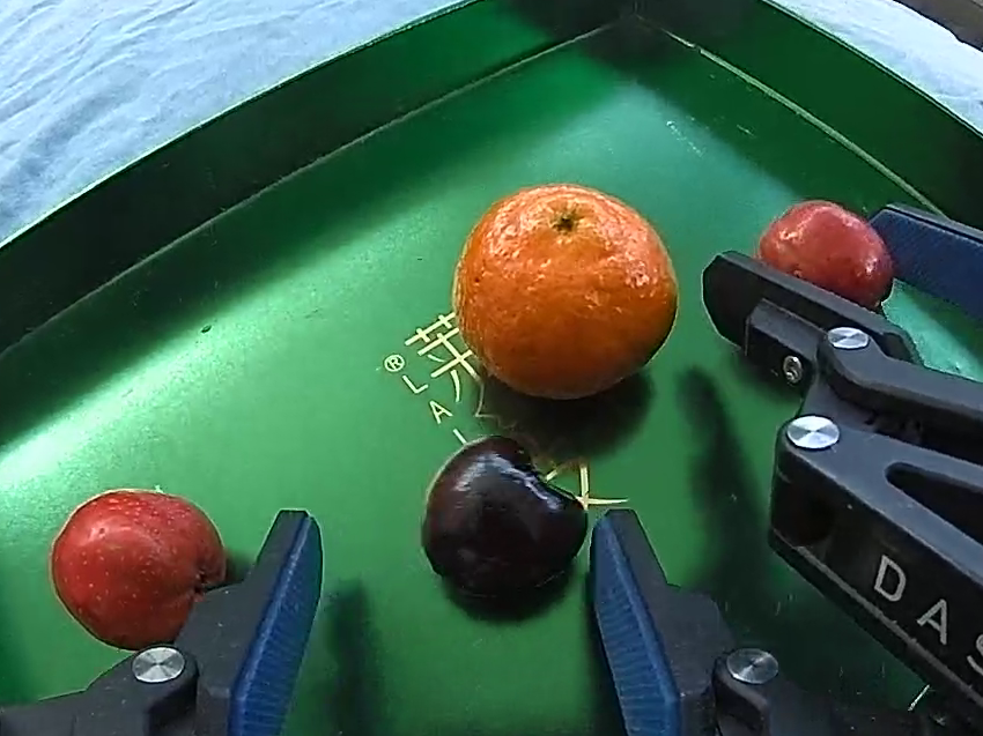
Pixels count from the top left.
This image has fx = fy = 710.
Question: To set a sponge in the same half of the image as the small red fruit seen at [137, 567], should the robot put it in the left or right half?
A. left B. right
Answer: A.

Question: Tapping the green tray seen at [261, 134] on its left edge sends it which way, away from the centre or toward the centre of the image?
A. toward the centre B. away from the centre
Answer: A.

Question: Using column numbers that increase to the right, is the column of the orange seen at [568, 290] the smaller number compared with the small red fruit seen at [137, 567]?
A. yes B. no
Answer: B.

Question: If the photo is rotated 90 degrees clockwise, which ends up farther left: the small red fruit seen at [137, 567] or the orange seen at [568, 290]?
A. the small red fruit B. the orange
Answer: A.

